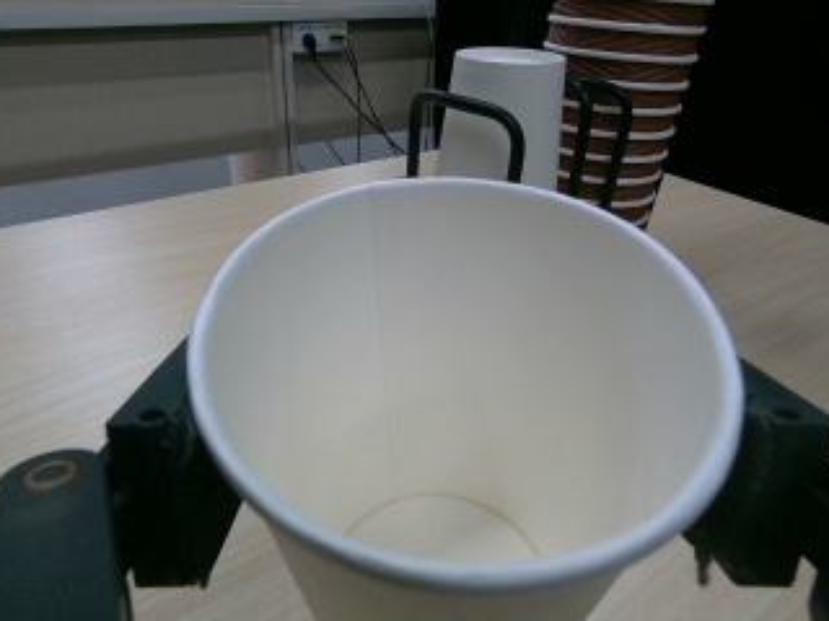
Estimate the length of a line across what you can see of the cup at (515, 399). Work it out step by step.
True size: about 6.5 cm
Edge pixels: (193, 399), (742, 399)
Size in pixels = 742 - 193 = 549 px
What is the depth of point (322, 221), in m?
0.094
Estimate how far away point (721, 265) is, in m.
0.402
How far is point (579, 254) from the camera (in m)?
0.094
